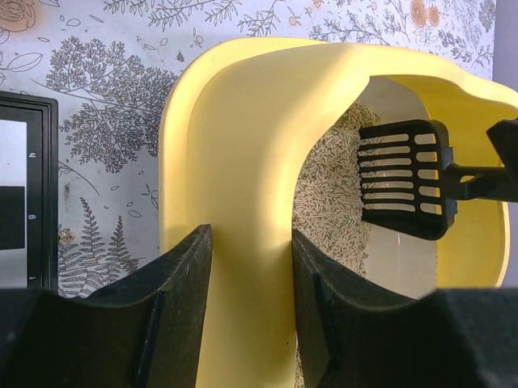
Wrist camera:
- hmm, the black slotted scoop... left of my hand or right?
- right
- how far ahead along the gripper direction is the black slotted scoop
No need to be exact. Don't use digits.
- one hundred eight millimetres
